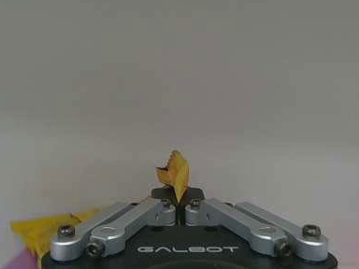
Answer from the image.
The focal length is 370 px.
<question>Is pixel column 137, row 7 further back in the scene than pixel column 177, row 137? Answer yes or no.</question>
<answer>No.</answer>
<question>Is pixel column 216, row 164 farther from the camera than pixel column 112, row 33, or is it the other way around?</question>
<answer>pixel column 216, row 164</answer>
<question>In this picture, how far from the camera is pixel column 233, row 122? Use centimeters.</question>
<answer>37.1</answer>
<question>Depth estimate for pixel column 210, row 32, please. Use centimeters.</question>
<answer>32.9</answer>
